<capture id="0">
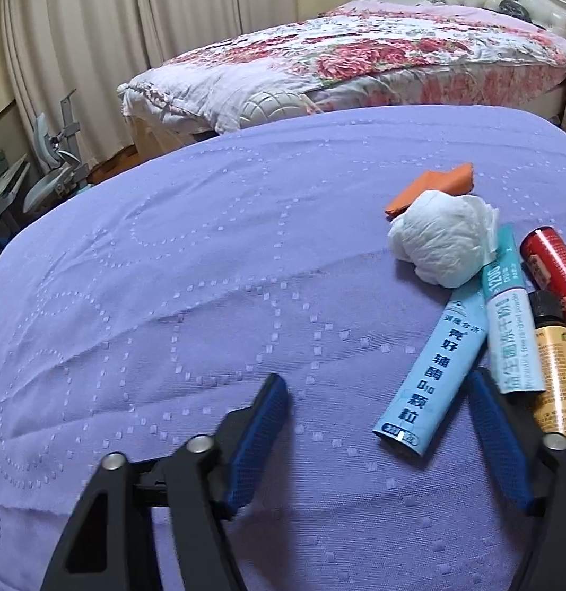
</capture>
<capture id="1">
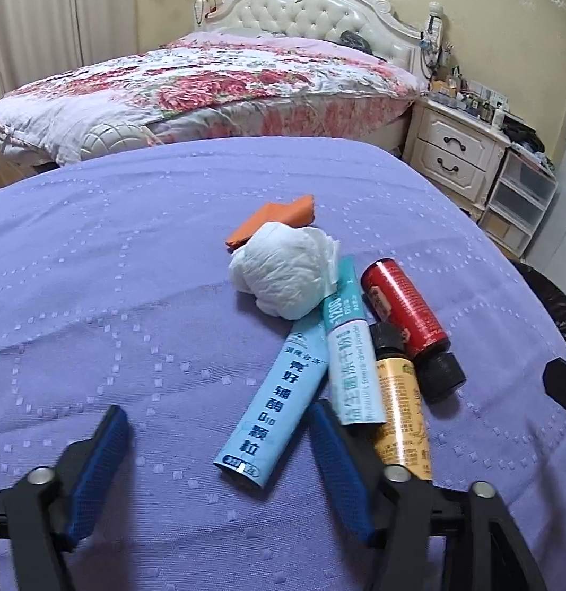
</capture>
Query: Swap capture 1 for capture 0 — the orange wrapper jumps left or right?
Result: right
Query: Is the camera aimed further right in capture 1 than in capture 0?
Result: yes
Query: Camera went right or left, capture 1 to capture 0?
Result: left
